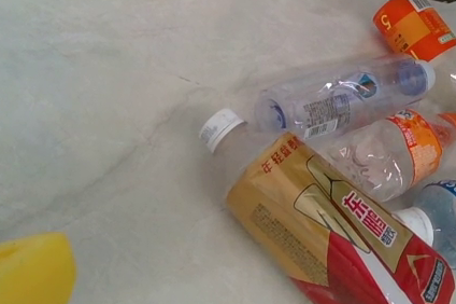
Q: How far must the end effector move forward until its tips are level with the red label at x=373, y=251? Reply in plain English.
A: It's 108 mm.
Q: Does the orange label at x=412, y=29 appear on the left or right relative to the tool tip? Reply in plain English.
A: Right, that's it.
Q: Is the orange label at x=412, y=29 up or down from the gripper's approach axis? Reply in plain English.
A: It's down.
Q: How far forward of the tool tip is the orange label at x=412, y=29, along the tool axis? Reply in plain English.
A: It's 355 mm.
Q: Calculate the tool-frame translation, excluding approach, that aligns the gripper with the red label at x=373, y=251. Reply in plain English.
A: Shift 52 mm right and 112 mm down.
